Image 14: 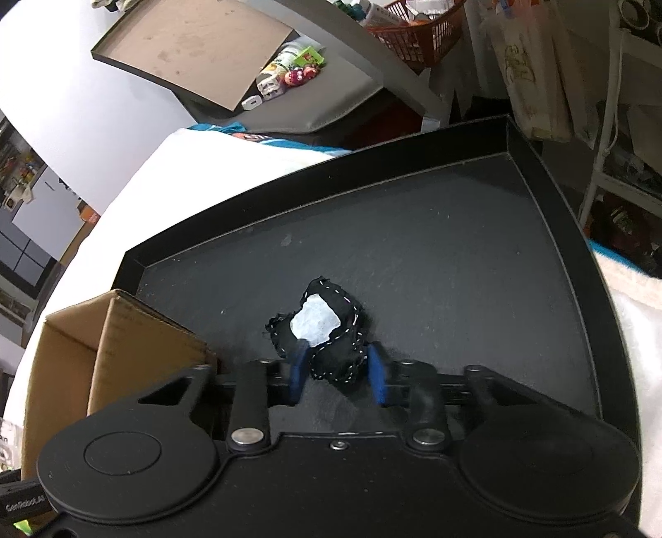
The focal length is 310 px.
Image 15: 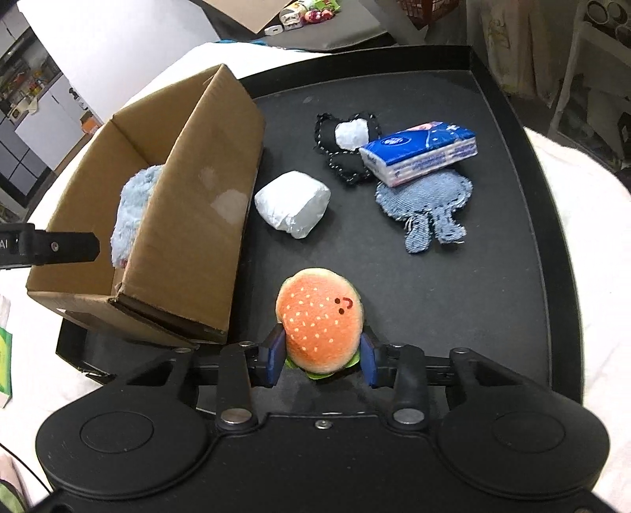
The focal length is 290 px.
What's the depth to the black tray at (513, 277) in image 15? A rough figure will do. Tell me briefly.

About 158 millimeters from the camera.

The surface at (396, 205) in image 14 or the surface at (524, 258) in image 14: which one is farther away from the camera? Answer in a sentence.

I'd go with the surface at (396, 205) in image 14.

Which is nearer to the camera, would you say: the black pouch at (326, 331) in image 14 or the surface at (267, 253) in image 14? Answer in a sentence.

The closer one is the black pouch at (326, 331) in image 14.

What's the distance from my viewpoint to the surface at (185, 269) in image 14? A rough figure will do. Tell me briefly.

Roughly 285 millimeters from the viewpoint.

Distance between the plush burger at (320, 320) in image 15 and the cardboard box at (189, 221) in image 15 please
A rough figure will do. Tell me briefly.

Around 89 millimeters.

